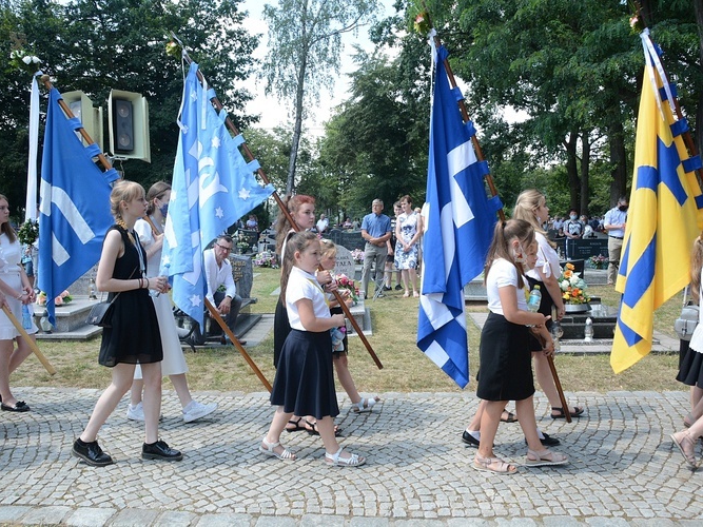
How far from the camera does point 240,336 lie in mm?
9049

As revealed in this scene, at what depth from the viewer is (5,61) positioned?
3003 cm

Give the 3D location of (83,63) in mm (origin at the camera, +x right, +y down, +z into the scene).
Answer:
(-13865, -10342, 32520)

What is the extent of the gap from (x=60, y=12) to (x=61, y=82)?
3.71m

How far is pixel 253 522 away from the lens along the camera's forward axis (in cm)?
350

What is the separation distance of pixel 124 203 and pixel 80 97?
2856 millimetres

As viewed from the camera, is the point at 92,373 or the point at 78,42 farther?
the point at 78,42

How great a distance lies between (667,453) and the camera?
452 cm

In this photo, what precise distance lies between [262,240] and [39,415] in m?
21.0

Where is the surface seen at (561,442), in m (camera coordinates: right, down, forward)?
(1.57, 1.33, 4.76)

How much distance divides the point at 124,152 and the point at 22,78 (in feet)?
92.1

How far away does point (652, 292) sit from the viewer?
469 centimetres

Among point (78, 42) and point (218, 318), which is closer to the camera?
point (218, 318)

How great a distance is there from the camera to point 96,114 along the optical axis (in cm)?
745

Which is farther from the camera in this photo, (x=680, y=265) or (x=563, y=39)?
(x=563, y=39)

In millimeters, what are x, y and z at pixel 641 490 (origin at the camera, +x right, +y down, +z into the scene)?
(1766, 1385, 3894)

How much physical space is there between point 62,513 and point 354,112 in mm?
43944

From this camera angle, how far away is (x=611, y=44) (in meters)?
14.6

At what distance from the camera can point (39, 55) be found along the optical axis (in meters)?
31.2

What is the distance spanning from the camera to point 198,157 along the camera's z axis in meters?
5.36

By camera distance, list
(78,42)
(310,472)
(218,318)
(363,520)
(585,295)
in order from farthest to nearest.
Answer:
(78,42), (585,295), (218,318), (310,472), (363,520)

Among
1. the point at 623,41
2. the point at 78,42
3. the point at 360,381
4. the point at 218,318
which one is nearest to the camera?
the point at 218,318

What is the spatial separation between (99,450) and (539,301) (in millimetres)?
3273
